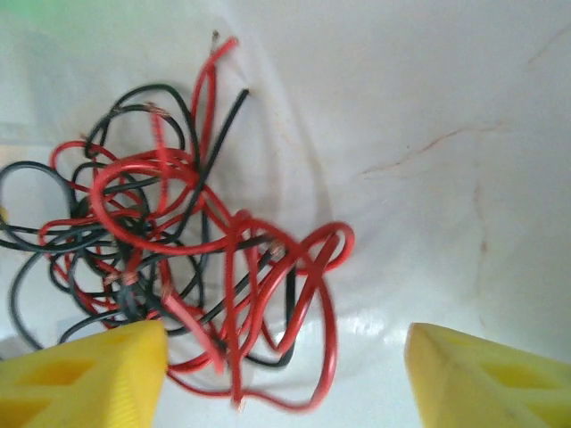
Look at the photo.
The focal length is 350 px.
> how far the point at x=434, y=205 from the point at x=500, y=277
Options: 0.075 m | 0.045 m | 0.017 m | 0.028 m
0.028 m
> how far the point at x=136, y=32 from the point at x=488, y=95
Options: 0.092 m | 0.046 m | 0.184 m
0.184 m
> how far the point at x=384, y=47 from the point at x=343, y=362
Options: 0.032 m | 0.216 m | 0.115 m | 0.061 m
0.115 m
> From where this photo was taken, how far away is the point at x=384, y=47?
Options: 0.113 m | 0.246 m | 0.052 m
0.113 m
> Can you tell how far the point at x=434, y=205 is from the camera?
Options: 0.197 m | 0.061 m | 0.034 m | 0.109 m
0.109 m
> Out of the point at x=136, y=32 and the point at x=500, y=277, which is closer in?
Options: the point at x=136, y=32 | the point at x=500, y=277
the point at x=500, y=277
> What's the camera depth reading for the point at x=343, y=362?
Options: 0.136 m | 0.064 m
0.136 m
